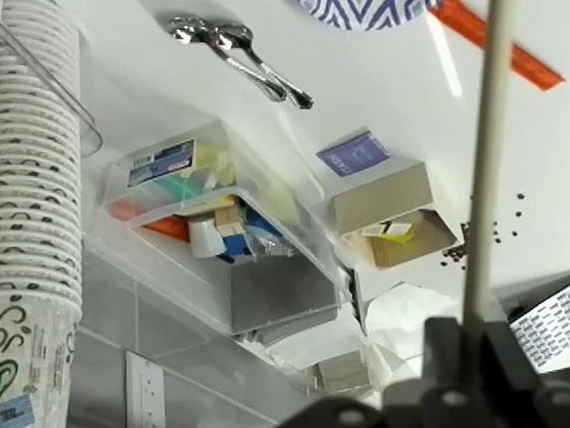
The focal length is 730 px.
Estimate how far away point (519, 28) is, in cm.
72.4
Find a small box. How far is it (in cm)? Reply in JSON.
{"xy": [400, 202], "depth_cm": 91.2}
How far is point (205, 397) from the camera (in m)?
0.958
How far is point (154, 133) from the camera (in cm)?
79.8
